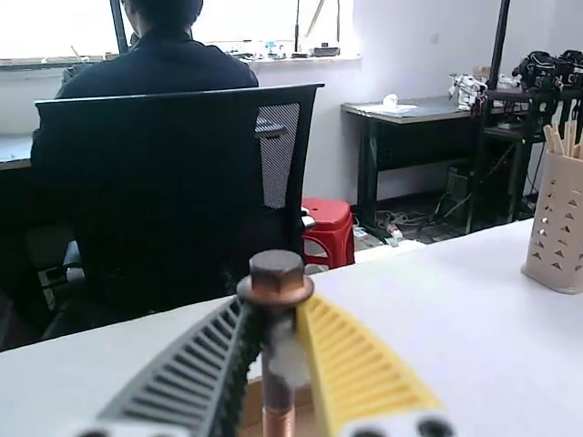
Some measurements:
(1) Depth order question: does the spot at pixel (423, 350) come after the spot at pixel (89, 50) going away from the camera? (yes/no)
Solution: No
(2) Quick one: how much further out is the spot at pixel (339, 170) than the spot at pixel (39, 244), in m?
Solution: 1.18 meters
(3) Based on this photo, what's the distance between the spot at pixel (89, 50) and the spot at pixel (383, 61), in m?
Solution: 1.49 meters
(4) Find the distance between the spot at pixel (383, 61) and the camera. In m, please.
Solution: 2.30 meters
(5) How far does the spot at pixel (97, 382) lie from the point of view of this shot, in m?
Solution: 0.40 meters
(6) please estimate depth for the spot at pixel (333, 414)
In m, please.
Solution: 0.08 meters
